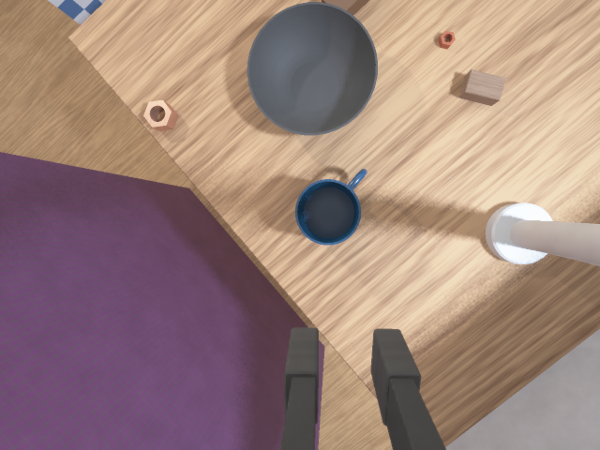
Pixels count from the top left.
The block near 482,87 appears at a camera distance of 38.5 cm.
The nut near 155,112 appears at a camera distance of 45.9 cm.
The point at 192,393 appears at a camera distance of 52.7 cm.
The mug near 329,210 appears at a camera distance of 43.6 cm.
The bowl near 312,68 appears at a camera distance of 43.2 cm.
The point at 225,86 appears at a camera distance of 45.4 cm.
